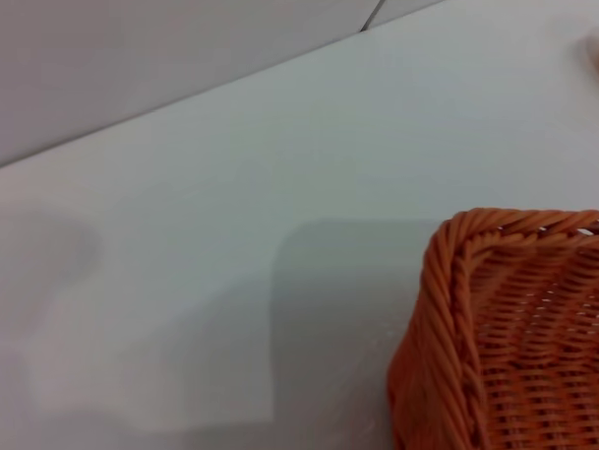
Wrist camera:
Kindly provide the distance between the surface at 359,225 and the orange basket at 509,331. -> around 3.4 inches
